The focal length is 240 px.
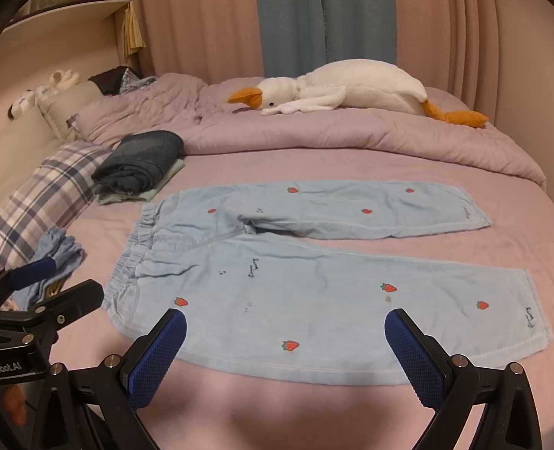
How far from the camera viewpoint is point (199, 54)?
1111 mm

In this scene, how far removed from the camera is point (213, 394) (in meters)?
0.196

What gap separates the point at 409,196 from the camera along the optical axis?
0.404 meters

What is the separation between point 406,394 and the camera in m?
0.166

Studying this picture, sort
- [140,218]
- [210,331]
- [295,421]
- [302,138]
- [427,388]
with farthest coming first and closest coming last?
[302,138] → [140,218] → [210,331] → [295,421] → [427,388]

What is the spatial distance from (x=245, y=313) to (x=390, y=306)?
177 millimetres

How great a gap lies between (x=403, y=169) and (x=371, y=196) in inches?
6.25

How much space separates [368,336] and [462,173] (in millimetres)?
511

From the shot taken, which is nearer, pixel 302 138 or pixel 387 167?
pixel 387 167

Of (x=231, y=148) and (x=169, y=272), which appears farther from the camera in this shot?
(x=231, y=148)

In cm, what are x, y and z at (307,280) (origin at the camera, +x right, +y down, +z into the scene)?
(3.9, 7.1, 29.8)

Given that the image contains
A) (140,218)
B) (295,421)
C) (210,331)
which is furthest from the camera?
(140,218)

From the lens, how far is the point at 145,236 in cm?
41.1

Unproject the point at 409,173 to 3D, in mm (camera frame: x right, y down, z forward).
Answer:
(298, -121, 468)

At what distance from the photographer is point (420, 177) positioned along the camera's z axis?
45.4 centimetres

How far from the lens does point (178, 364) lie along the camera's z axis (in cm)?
22.4

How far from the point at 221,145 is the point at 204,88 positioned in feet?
2.514

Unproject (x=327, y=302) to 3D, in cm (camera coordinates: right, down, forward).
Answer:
(6.0, 9.3, 26.8)

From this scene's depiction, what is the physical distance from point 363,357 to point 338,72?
79.3 cm

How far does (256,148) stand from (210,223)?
0.296m

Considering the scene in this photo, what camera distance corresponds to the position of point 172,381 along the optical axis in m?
0.208

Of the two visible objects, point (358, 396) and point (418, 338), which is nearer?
point (418, 338)

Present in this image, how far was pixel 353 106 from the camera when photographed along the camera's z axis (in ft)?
2.183
